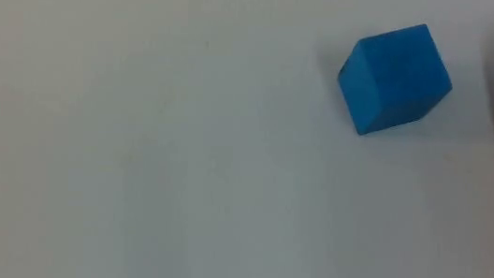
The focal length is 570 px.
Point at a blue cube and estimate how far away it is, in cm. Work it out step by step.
Pixel: (396, 79)
Edge pixels: (342, 95), (442, 62)
Apparent size = sqrt((442 - 342)**2 + (95 - 62)**2) = 105 px
Real size ~ 7.0 cm
Depth = focal length * real size / apparent size = 570 * 7.0 / 105 = 38.0 cm
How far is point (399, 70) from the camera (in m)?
0.375
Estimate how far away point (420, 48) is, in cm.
38.0
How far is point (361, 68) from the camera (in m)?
0.386
